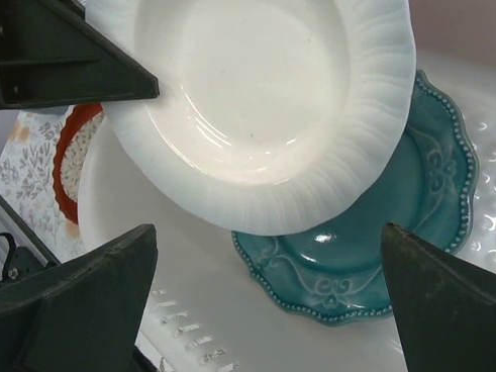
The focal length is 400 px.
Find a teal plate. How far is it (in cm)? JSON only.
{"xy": [322, 273], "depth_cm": 30.4}
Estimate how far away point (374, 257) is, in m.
0.287
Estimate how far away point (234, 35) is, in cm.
21.8
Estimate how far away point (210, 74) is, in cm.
23.0
